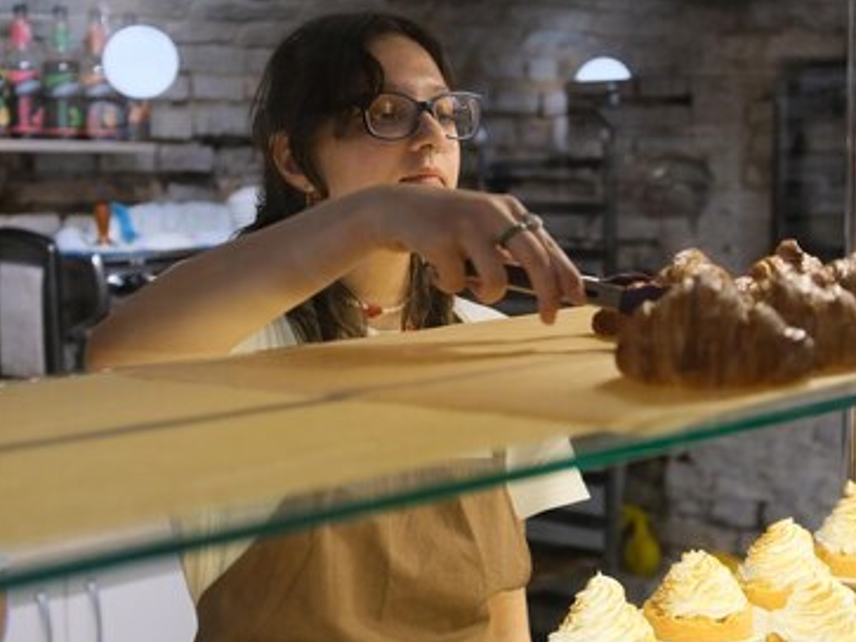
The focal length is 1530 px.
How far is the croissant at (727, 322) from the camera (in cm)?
99.2
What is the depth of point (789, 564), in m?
1.907
